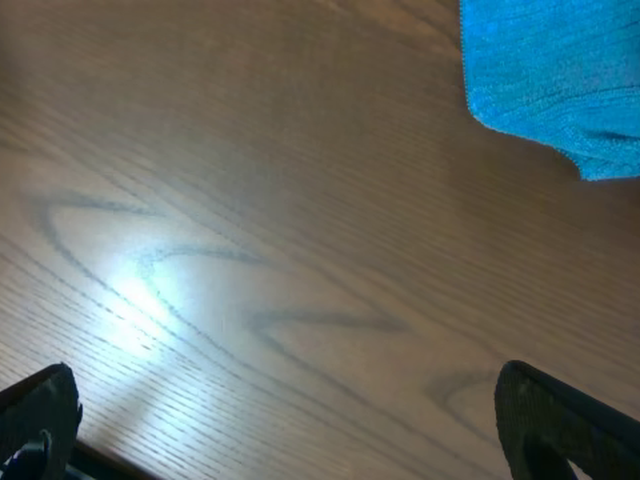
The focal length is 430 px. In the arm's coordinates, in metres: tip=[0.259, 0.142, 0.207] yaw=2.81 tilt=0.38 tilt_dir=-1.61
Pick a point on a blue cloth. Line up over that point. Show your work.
Blue cloth: pixel (587, 68)
Spot straight below the gripper: (315, 268)
Error right in the image ≈ 0.157 m
Error up in the image ≈ 0.124 m
Image right, in the arm's axes = (cos(yaw), sin(yaw)) = (cos(2.81), sin(2.81)) = (-0.946, 0.326)
Image up, in the arm's axes = (-sin(yaw), cos(yaw)) = (-0.326, -0.946)
Move = error right · image right + error up · image up = 0.157 · (-0.946, 0.326) + 0.124 · (-0.326, -0.946) = (-0.189, -0.066) m
Target = tip + move = (0.259, 0.142) + (-0.189, -0.066) = (0.070, 0.076) m
Distance to move = √((-0.189)² + (-0.066)²) = 0.200 m
Lined up before the move (within 0.02 m)? 0.200 ≥ 0.02, so no
